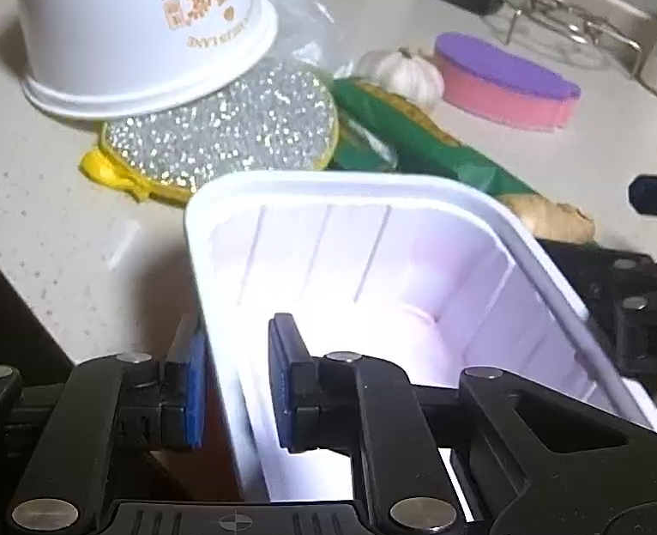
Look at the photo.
How far off is the spot at (583, 334) from whoever took this picture?
1) 463 millimetres
2) 282 millimetres
3) 172 millimetres
4) 761 millimetres
Answer: 3) 172 millimetres
Identify the one closer to the camera: the spot at (476, 328) or the spot at (406, 434).
1) the spot at (406, 434)
2) the spot at (476, 328)
Answer: 1) the spot at (406, 434)
Farther one, the spot at (510, 459) or the spot at (322, 227)?
1) the spot at (322, 227)
2) the spot at (510, 459)
Answer: 1) the spot at (322, 227)
Which one is closer to the lens, the spot at (486, 58) or the spot at (120, 63), in this image?
1) the spot at (120, 63)
2) the spot at (486, 58)
Answer: 1) the spot at (120, 63)
Not the pixel distance, the real one: how far is the spot at (120, 63) from the spot at (510, 459)?
1) 133 millimetres
2) 248 millimetres
3) 463 millimetres
Answer: 2) 248 millimetres
